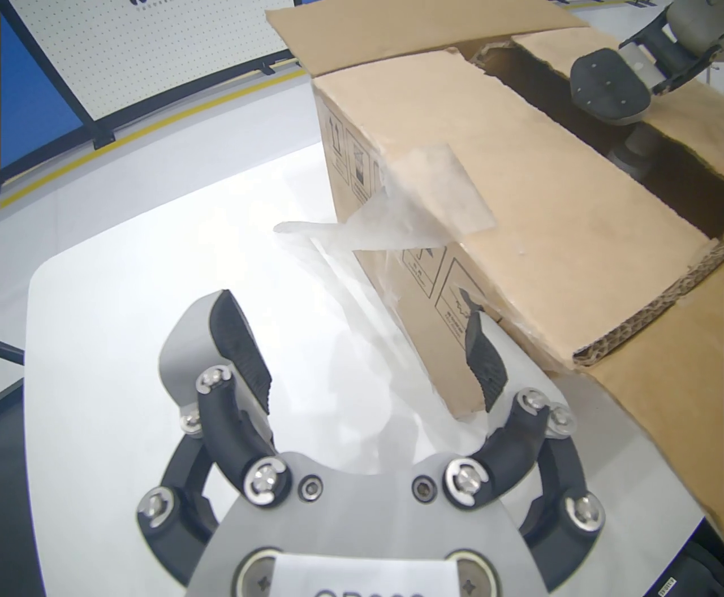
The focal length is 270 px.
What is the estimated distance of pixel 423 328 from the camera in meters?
0.20

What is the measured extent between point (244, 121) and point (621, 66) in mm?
1959

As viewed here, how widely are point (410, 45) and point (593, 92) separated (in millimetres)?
139

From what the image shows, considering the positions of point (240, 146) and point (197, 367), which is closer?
point (197, 367)

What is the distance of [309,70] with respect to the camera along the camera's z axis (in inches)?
7.17

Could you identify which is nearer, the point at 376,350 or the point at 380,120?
the point at 380,120

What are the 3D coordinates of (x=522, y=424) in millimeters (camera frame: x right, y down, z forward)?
(42, 35, 72)

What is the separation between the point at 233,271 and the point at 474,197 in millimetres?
277

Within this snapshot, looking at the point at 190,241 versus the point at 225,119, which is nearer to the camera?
the point at 190,241

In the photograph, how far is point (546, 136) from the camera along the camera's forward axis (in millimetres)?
148

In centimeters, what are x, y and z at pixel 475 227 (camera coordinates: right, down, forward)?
(4.4, -3.0, 11.3)

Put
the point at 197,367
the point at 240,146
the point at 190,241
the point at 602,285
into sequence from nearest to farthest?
the point at 197,367, the point at 602,285, the point at 190,241, the point at 240,146

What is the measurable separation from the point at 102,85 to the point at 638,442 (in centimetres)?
254.7

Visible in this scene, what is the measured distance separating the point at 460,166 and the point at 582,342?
87mm

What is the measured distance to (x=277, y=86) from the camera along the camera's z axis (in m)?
1.81

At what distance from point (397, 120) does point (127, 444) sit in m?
0.33

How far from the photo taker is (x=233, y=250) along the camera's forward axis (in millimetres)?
321

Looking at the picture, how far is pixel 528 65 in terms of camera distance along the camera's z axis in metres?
0.24

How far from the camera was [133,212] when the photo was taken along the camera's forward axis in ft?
4.11

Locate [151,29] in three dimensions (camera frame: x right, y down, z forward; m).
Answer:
(-1.243, -1.529, 1.359)

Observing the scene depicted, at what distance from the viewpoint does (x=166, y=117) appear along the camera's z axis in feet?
5.49

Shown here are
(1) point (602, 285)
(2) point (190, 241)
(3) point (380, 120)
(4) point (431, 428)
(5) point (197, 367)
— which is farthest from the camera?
(2) point (190, 241)

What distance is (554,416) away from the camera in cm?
7.7
